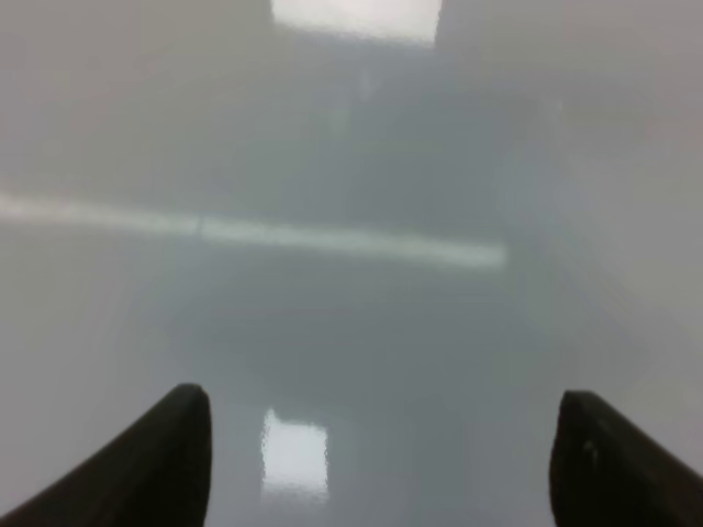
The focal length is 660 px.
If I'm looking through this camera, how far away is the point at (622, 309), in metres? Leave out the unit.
0.343

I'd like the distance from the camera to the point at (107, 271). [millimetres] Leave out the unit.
350

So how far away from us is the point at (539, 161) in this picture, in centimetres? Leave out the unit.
35.5

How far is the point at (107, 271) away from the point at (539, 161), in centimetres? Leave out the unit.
23.5

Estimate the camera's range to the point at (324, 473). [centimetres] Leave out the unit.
33.7

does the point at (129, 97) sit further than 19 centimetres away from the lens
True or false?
true

